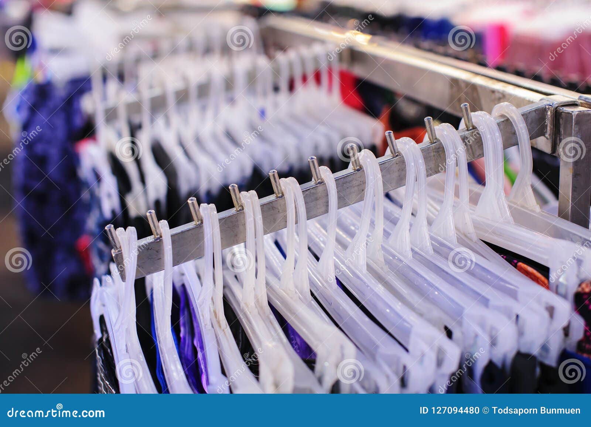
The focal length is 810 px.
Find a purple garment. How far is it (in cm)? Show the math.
Location: (52, 188)
Edge pixels: (47, 83), (57, 296)
Size in the image = √((57 - 47)² + (296 - 83)²) = 213 px
True size ≈ 50.0 cm
Depth = focal length × true size / size in the image = 810 × 50.0 / 213 = 190.1 cm
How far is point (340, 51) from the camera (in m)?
1.505
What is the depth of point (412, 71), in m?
1.273
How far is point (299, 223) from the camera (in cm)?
95.8
